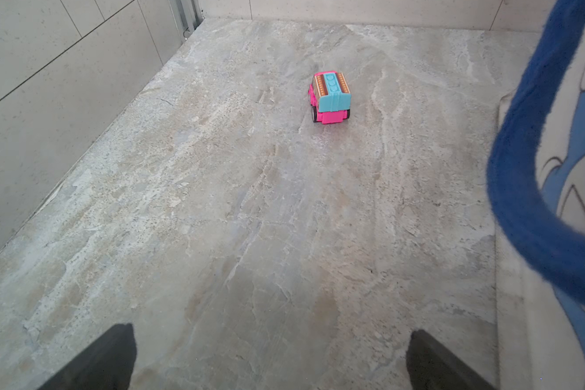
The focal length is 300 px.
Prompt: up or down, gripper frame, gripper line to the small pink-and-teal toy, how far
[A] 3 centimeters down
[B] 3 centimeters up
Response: B

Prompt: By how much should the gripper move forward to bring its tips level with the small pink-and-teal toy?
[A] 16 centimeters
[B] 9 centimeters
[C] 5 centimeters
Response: A

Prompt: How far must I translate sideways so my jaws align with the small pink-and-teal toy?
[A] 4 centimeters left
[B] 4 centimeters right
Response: B

